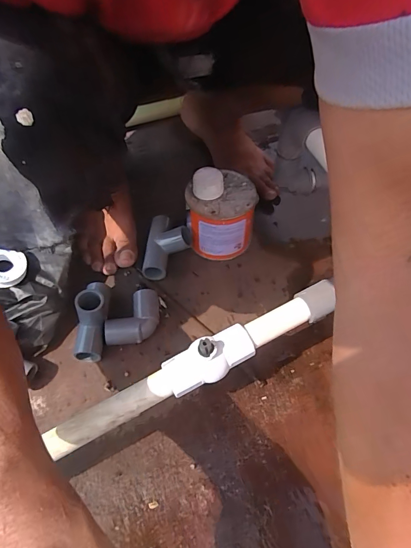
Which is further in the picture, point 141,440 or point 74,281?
point 74,281

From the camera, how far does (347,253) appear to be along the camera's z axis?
0.16m

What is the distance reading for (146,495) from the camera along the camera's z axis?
0.38 m

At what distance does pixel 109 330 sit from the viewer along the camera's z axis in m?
0.46

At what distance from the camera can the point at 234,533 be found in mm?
359

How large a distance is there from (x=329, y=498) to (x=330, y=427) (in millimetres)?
71

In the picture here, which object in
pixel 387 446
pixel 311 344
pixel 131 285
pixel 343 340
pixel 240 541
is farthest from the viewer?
pixel 131 285

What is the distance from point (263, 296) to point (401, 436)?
378 mm

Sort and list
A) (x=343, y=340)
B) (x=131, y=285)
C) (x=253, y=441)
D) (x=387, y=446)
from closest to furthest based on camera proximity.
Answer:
(x=387, y=446) → (x=343, y=340) → (x=253, y=441) → (x=131, y=285)

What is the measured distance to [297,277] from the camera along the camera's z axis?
542mm

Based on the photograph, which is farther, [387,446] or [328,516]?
[328,516]

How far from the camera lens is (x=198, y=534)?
35.8 centimetres

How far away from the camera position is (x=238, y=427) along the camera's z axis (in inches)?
16.39

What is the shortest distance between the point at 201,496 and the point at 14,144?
0.36 metres

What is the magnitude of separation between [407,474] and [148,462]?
1.053 ft

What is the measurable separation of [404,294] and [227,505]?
0.33m

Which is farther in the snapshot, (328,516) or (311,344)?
(311,344)

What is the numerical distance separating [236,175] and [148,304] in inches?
8.84

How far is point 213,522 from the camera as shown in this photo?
0.36 meters

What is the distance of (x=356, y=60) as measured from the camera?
0.382 ft

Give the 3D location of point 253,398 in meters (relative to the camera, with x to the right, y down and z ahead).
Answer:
(0.057, 0.148, 0.435)

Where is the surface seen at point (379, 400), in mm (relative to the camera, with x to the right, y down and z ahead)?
(70, 51, 147)

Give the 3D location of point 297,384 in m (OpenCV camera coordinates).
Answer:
(0.112, 0.135, 0.446)
